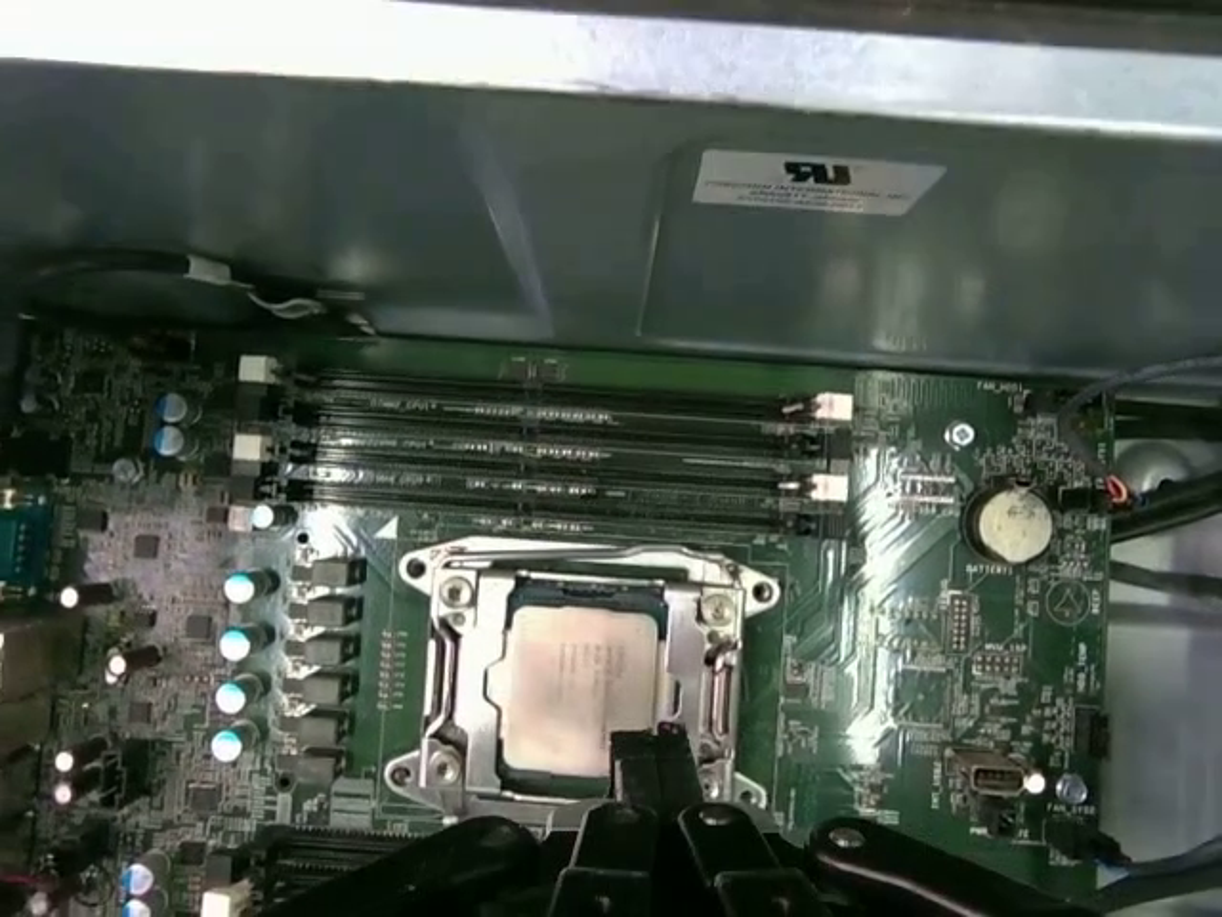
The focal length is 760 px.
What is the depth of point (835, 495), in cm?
19.0
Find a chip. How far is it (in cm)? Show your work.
Position in the image: (575, 679)
Endpoints: (488, 686), (656, 696)
Size in pixels = √((656 - 488)² + (696 - 686)²) = 168 px
True size ≈ 4.4 cm
Depth = focal length × true size / size in pixels = 760 × 4.4 / 168 = 19.9 cm
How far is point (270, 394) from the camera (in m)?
0.194
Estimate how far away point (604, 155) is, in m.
0.094
